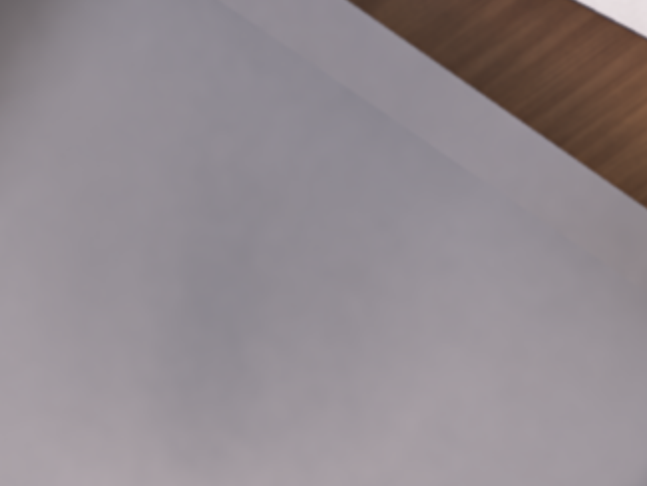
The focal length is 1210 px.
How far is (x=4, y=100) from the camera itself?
0.134 metres

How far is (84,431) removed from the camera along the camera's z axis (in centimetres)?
14.3

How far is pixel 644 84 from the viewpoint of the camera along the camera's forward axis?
13.9cm

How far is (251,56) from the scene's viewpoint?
0.134 meters

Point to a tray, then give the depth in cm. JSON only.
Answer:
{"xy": [208, 353], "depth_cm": 14.1}

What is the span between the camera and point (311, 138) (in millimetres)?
136
